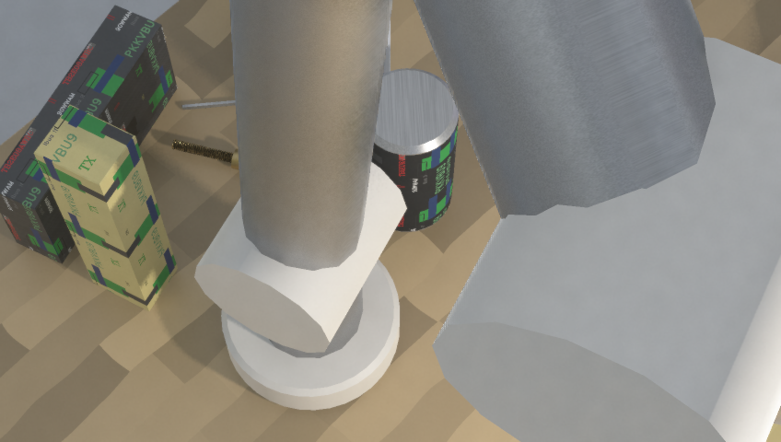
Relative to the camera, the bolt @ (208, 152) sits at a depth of 102.9 cm.
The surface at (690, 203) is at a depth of 36.1 cm.
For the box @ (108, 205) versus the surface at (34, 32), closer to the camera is the box @ (108, 205).
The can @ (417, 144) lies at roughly 90.4 cm from the camera.
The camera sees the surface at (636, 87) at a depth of 36.1 cm.
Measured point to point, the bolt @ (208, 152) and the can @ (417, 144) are 19.6 cm apart.
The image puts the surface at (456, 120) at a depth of 91.6 cm.
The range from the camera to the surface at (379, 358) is 93.3 cm.
